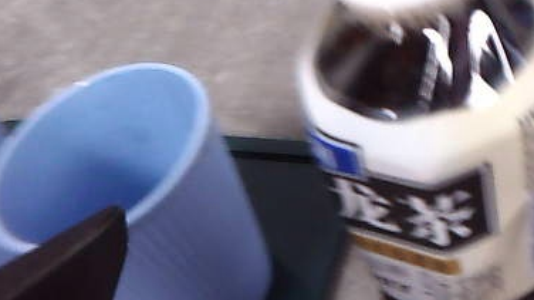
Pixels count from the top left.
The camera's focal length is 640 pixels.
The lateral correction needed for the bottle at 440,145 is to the right.
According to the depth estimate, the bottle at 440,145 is 13cm from the camera.
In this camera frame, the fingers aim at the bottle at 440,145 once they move up.
